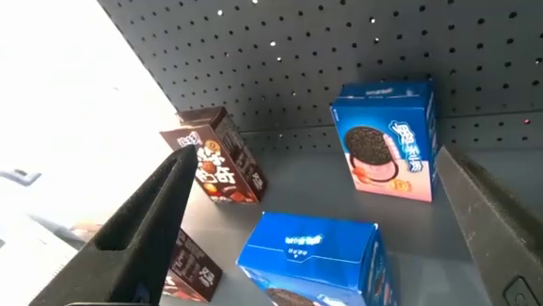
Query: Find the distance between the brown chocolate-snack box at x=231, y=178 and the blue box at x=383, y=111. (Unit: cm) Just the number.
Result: 24.0
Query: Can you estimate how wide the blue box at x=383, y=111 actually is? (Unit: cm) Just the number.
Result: 9.8
